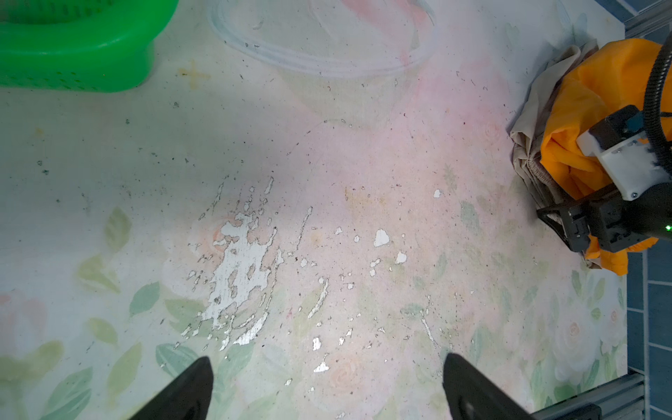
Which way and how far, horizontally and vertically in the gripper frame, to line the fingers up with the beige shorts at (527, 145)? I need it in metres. In the tool frame, pointing the fingers straight at the beige shorts at (527, 145) calls for a shift of 0.300 m to the right and 0.034 m up.
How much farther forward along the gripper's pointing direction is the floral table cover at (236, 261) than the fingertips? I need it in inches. 4.5 in in the pointing direction.
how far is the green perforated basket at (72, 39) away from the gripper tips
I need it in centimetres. The gap is 16.3 cm.
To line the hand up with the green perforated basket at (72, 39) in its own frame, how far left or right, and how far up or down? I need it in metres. You'd move 0.104 m to the left and 0.110 m up.
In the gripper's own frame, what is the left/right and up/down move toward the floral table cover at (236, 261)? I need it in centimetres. Aligning the claw with the floral table cover at (236, 261) in gripper coordinates takes 7.9 cm to the left and 3.1 cm down.
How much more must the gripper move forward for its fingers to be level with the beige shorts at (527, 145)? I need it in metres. 0.297 m from the fingertips.
